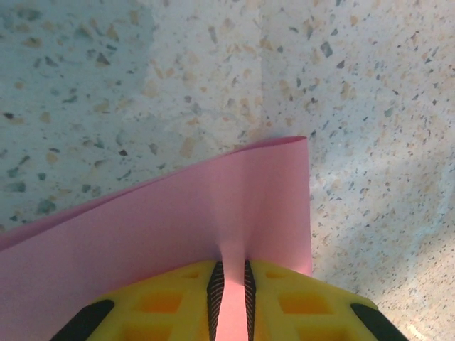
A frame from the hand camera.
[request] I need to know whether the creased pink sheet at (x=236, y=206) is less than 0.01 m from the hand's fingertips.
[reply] No.
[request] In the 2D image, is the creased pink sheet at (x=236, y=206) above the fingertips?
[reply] Yes.
